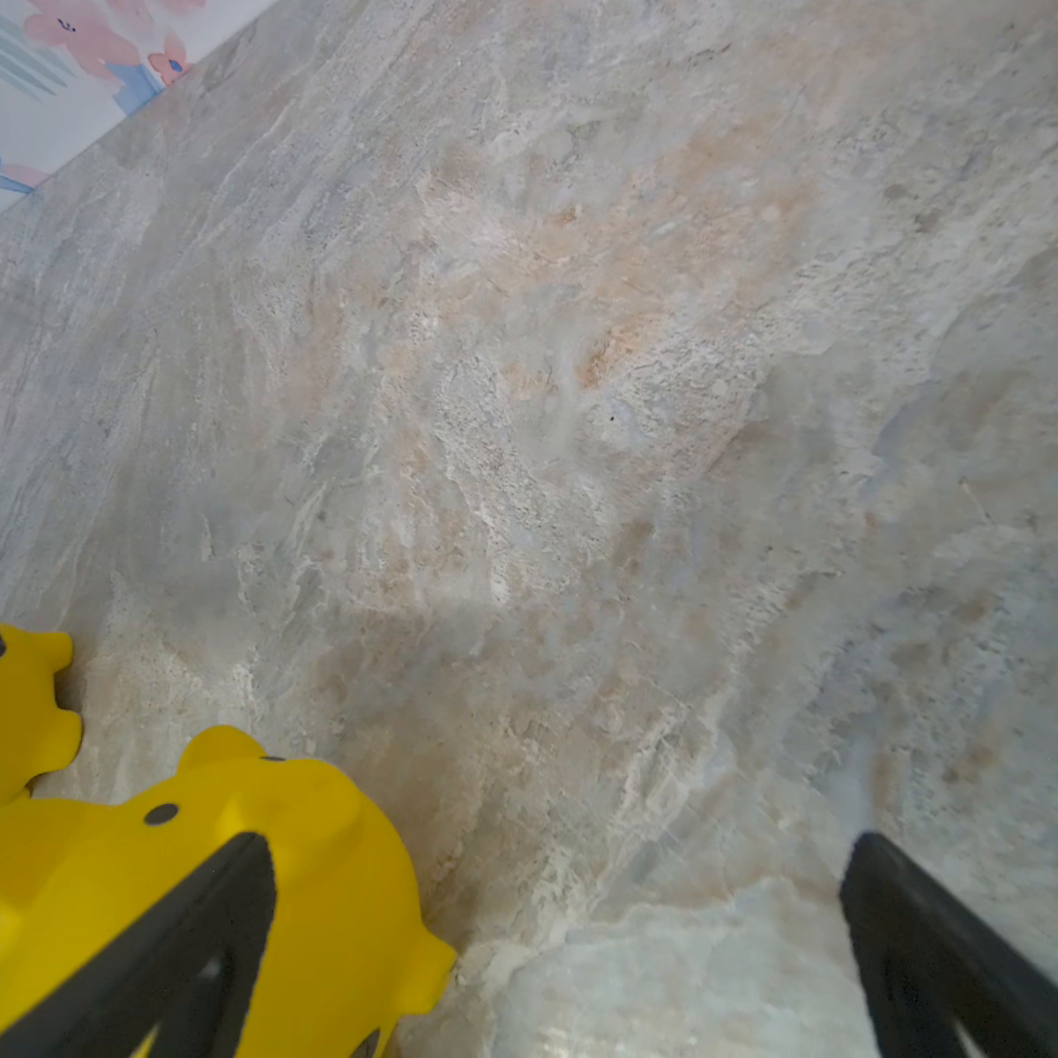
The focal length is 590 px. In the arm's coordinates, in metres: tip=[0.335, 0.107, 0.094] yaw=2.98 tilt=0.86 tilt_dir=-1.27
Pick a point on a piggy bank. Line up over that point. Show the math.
Piggy bank: pixel (69, 865)
Spot straight below the gripper: (705, 802)
Offset right in the image ~ -0.126 m
Offset up in the image ~ -0.011 m
Image right, in the arm's axes = (cos(yaw), sin(yaw)) = (cos(2.98), sin(2.98)) = (-0.987, 0.161)
Image up, in the arm's axes = (-sin(yaw), cos(yaw)) = (-0.161, -0.987)
Move = offset right * image right + offset up * image up = -0.126 * (-0.987, 0.161) + (-0.011) * (-0.161, -0.987) = (0.126, -0.009) m
Goal = tip + move = (0.335, 0.107) + (0.126, -0.009) = (0.461, 0.098) m
Distance to move = sqrt(0.126**2 + (-0.009)**2) = 0.126 m
Lined up already (within 0.02 m)? 0.126 >= 0.02, so no
